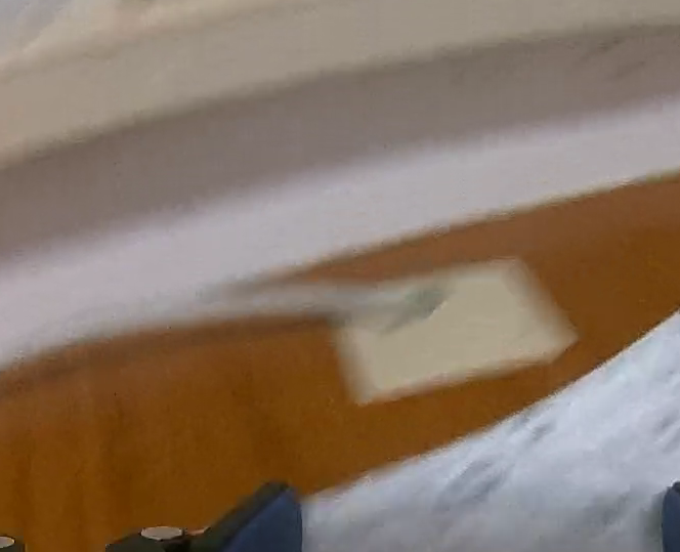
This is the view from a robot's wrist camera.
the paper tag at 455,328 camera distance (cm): 25.0
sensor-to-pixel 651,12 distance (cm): 24.8
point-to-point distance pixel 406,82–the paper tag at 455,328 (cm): 9.3
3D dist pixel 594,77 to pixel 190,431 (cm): 21.0
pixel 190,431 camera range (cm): 22.3
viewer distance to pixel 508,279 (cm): 27.0
